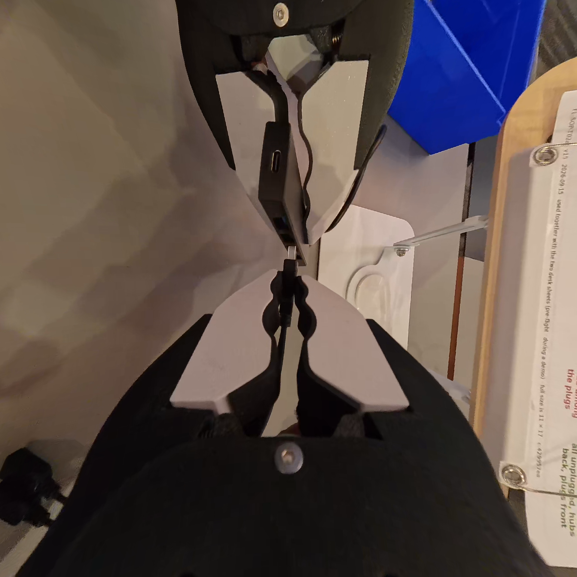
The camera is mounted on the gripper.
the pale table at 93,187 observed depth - 18.6 centimeters
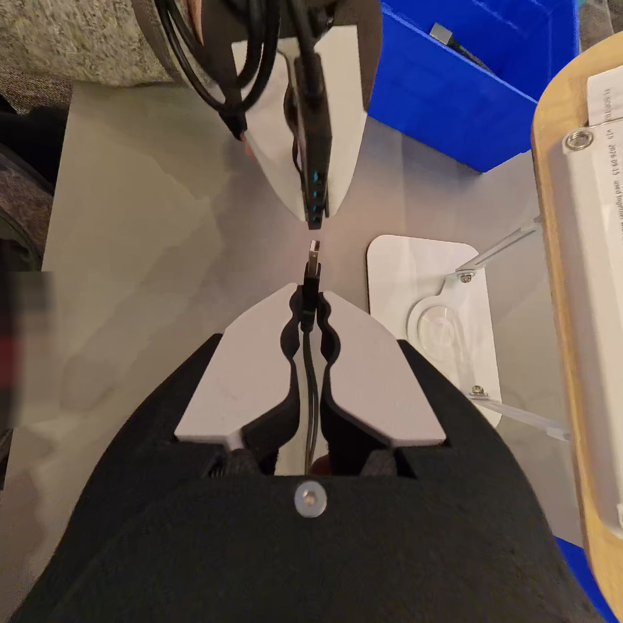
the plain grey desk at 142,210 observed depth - 24.3 centimeters
